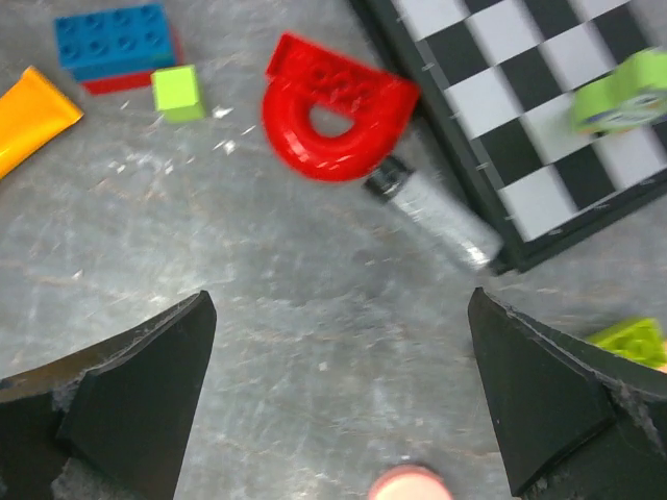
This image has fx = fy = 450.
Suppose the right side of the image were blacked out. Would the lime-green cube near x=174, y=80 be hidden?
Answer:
no
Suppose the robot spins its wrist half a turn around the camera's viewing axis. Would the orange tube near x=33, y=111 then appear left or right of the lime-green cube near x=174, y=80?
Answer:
right
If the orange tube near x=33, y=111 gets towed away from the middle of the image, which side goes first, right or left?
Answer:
left
